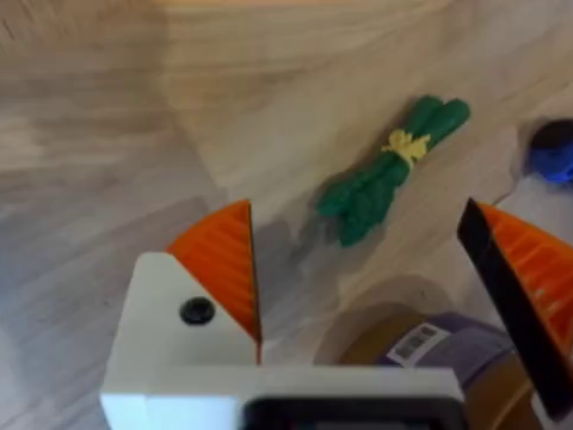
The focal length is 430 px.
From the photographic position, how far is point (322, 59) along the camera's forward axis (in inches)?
8.64

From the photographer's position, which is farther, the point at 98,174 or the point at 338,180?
the point at 338,180

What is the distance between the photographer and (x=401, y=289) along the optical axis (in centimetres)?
28.6

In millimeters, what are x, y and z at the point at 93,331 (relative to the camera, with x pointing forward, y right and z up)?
(185, -85, -51)

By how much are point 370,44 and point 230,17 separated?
8.3cm

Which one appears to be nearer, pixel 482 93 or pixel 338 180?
pixel 338 180

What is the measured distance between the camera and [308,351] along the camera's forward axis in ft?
0.831

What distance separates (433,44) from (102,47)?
188 millimetres

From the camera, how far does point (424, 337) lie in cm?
24.6

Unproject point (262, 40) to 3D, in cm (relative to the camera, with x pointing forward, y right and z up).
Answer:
(19.8, -1.1, 7.9)

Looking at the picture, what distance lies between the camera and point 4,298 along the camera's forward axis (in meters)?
0.163

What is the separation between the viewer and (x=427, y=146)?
0.243 meters

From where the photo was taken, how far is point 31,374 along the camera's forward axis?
0.574 ft

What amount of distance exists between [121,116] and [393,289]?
7.64 inches

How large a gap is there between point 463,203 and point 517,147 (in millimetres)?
66

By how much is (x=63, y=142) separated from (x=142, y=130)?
3.1 centimetres

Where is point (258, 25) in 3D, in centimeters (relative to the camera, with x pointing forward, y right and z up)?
(19.6, -1.3, 8.5)

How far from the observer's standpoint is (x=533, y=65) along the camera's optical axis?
320mm

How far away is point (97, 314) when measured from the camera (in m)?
0.184

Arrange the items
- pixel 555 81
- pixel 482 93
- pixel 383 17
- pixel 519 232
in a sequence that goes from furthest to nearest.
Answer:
1. pixel 555 81
2. pixel 482 93
3. pixel 383 17
4. pixel 519 232

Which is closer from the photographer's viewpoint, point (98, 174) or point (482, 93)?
point (98, 174)

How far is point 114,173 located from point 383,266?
6.74 inches

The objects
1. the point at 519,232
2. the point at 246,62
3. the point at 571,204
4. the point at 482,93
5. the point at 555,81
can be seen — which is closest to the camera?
the point at 519,232
